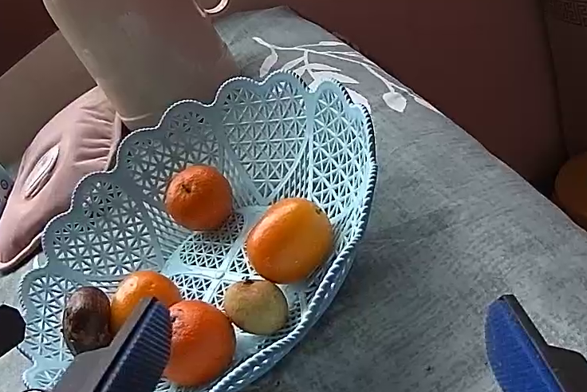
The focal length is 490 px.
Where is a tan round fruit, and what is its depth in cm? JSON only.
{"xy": [256, 306], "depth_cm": 20.6}
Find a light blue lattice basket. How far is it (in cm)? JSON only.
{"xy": [278, 136], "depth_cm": 29.2}
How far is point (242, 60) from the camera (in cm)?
46.3
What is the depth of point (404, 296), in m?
0.203
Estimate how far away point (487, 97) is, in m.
0.889
